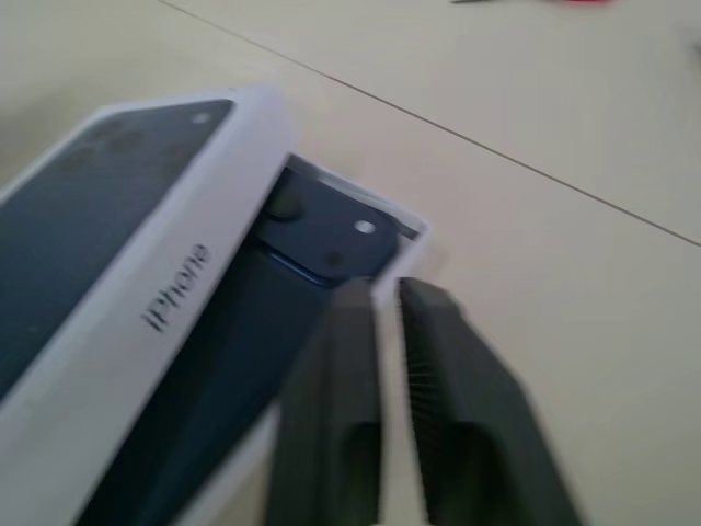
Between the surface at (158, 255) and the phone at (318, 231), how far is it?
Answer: 66mm
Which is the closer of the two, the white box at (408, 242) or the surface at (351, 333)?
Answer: The surface at (351, 333)
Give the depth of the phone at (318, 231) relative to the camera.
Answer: 170mm
